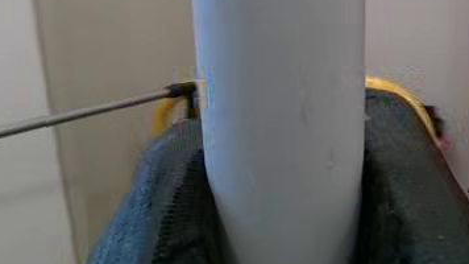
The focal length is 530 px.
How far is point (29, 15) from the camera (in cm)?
101.5
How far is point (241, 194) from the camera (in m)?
0.067
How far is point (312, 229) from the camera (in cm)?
6.7
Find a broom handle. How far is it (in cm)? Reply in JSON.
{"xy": [279, 23], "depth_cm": 6.1}
